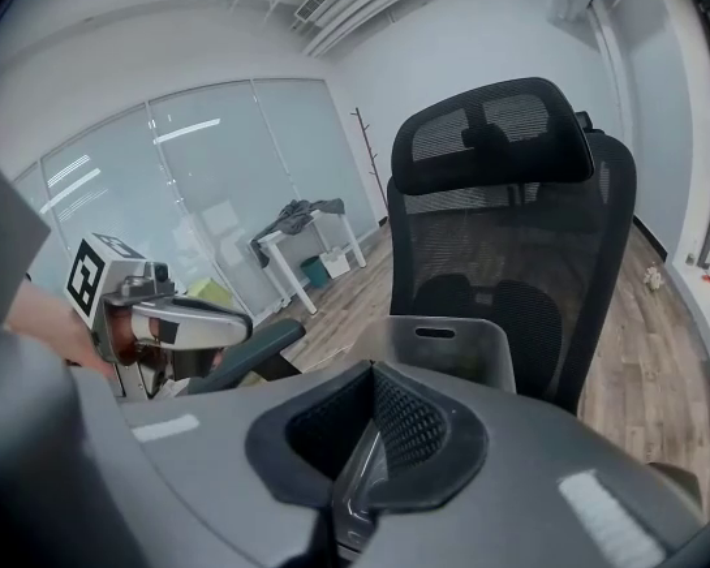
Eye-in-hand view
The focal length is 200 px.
- What's the camera's distance to pixel (302, 413)?
- 65 millimeters
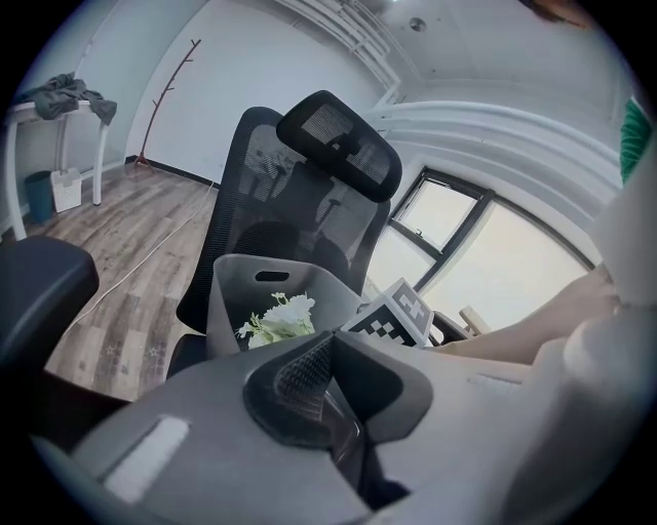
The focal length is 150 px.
- What's the camera's distance to the basket at (236, 282)?
- 238 millimeters
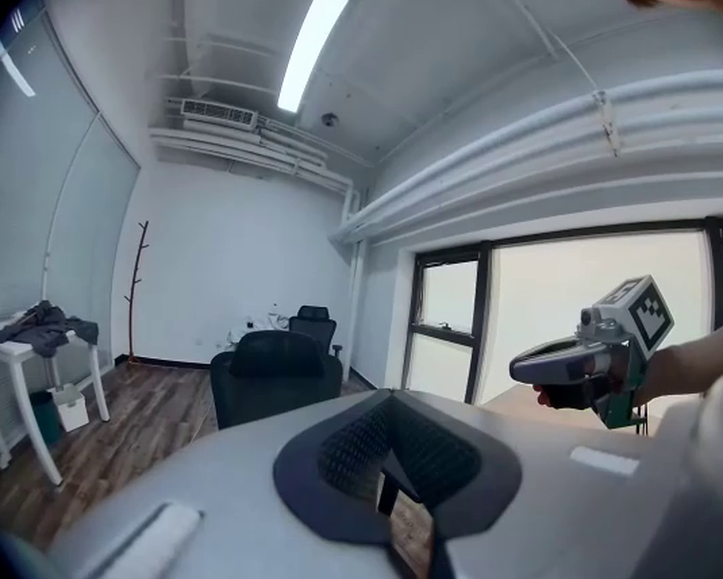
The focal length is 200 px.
- What's the camera's distance to the chair at (276, 374)?
- 724 millimeters
